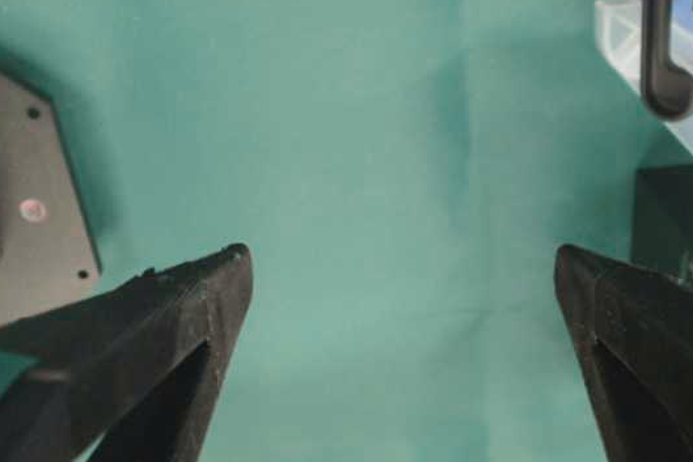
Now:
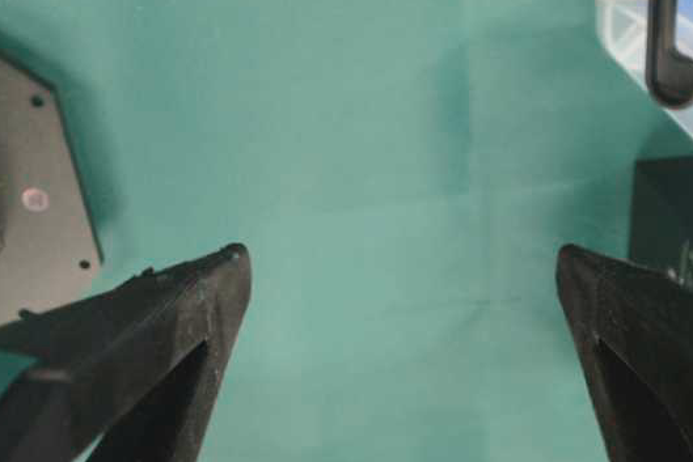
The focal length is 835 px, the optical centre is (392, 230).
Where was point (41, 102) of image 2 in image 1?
[37, 113]
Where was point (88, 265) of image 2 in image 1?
[87, 275]
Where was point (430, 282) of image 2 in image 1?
[429, 290]
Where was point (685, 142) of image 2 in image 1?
[683, 152]
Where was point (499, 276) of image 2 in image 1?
[499, 285]
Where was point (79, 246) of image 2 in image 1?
[77, 256]
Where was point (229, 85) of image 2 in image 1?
[226, 95]
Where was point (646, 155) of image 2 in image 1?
[646, 164]
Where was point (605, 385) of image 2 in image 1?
on the gripper
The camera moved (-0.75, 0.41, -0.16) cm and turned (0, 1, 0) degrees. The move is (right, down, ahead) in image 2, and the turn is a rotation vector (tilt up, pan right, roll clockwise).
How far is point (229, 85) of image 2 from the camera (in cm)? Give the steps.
In image 1: (226, 95)
Lens distortion: small
Corrected for the turn = (226, 95) rotated by (0, -1, 0) degrees = (211, 95)
Parallax in x = 211 - 229 = -18 px
Pixels from centre = 211 - 392 = -181 px
Depth = (focal length · move right - pixels from centre · move ahead) / parallax = (835 · (-0.75) - (-181) · (-0.16)) / (-18) = (-626.25 - 28.96) / (-18) = -655.21 / (-18) = 36.4 cm
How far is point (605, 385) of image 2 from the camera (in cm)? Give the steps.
In image 1: it moves with the camera, so can't triangulate
Estimated depth ≈ 14.6 cm
